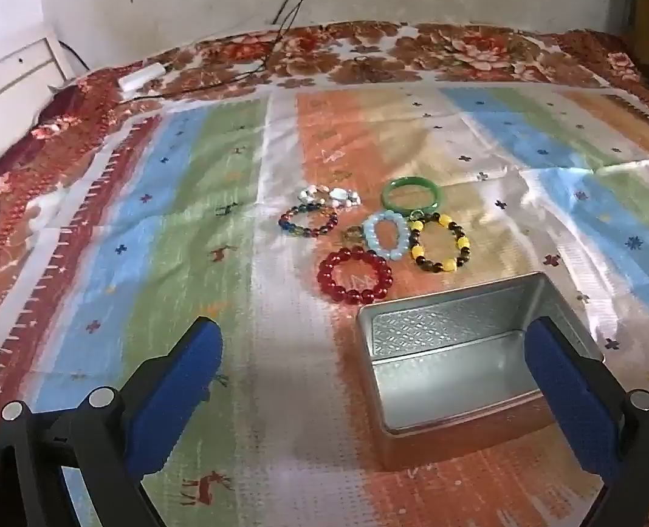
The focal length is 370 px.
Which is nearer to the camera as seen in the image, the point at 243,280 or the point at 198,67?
the point at 243,280

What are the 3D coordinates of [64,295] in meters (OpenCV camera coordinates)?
(-0.293, 0.046, 0.345)

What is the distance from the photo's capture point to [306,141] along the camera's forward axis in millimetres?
565

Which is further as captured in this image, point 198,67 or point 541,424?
point 198,67

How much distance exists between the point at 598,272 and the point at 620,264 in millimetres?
42

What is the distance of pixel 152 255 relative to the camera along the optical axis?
1.273ft

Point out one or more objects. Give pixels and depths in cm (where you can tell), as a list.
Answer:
- yellow-and-dark bead bracelet (440, 243)
- multicoloured bead bracelet (307, 220)
- pale blue bead bracelet (386, 234)
- silver metal tin (464, 364): 26.3 cm
- green bangle (412, 195)
- striped cloth (185, 182): 50.1 cm

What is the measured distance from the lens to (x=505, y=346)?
0.27 meters

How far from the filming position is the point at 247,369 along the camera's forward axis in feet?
0.91

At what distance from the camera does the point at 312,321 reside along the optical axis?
1.022 ft

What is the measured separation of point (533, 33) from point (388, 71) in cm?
62.2

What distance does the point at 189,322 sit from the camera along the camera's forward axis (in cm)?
31.5

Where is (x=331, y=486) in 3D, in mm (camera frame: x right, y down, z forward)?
(0, 142, 207)

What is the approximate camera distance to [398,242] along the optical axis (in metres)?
0.38

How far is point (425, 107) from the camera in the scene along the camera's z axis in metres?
0.64

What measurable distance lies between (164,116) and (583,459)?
2.756ft

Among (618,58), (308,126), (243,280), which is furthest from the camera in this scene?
(618,58)

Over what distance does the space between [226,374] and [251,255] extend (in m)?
0.14
